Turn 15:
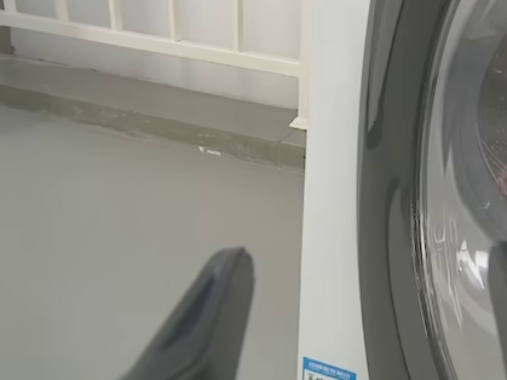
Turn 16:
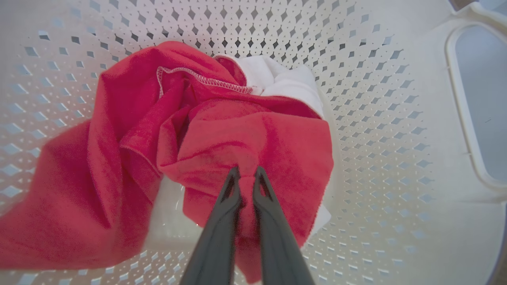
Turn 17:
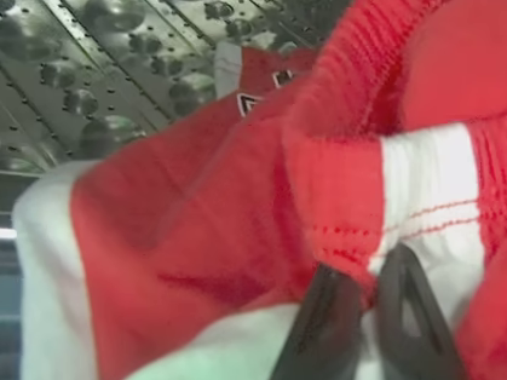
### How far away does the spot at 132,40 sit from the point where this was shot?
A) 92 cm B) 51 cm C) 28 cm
C

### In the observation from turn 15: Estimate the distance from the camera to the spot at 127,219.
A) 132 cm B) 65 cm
A

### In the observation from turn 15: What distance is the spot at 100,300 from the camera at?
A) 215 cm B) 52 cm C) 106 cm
C

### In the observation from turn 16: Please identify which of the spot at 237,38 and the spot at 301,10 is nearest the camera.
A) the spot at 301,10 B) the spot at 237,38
A

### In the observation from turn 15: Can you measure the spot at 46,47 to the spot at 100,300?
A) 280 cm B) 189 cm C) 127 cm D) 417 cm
C

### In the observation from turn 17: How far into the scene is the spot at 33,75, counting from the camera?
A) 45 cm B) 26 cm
B

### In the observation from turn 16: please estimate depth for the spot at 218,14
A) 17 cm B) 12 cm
A

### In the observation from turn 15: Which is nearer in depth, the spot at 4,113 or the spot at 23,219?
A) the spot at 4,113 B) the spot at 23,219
B

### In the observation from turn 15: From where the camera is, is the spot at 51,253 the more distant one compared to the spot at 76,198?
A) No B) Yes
A

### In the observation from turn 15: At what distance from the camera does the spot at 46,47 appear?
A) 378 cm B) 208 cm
B

